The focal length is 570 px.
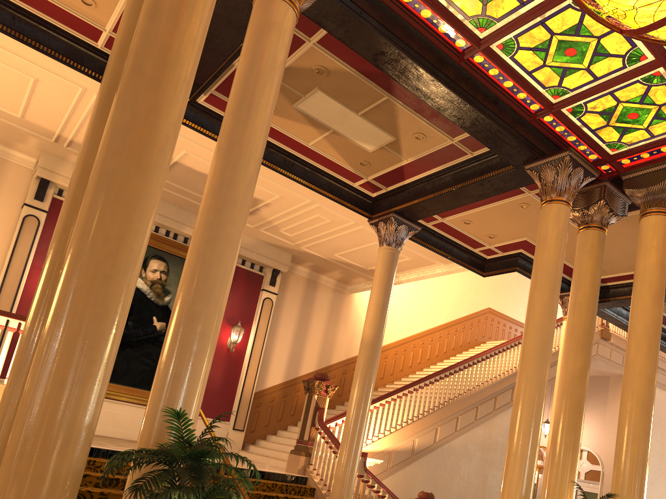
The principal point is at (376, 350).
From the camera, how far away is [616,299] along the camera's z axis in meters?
11.3

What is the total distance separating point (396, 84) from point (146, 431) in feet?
15.8

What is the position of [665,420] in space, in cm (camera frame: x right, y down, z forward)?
(918, 223, 1800)

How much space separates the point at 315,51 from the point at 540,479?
606 inches

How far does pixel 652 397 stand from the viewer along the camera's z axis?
6214 mm

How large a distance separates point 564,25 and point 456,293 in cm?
1247

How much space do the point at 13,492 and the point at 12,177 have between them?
10.1 metres

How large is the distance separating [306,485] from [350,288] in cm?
691

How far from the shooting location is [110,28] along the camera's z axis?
6.38m

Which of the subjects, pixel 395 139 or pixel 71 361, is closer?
pixel 71 361

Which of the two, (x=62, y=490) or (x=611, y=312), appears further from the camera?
(x=611, y=312)

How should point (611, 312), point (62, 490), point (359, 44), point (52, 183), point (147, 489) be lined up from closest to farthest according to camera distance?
1. point (62, 490)
2. point (147, 489)
3. point (359, 44)
4. point (52, 183)
5. point (611, 312)

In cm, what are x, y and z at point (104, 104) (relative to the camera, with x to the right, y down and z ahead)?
(-177, -157, 361)

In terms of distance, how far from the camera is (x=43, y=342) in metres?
2.69

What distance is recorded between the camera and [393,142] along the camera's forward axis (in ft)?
25.2

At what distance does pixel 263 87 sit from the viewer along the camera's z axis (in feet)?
14.0

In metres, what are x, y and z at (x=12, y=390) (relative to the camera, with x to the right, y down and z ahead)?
(-2.11, 0.24, 3.27)

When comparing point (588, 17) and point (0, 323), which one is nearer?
point (588, 17)

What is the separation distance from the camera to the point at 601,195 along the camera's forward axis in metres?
7.08

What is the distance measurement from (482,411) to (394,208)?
5.44m

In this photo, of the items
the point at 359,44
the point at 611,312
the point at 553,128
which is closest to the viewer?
the point at 359,44

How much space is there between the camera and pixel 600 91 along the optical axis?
5917 millimetres

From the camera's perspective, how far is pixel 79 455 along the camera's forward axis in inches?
106
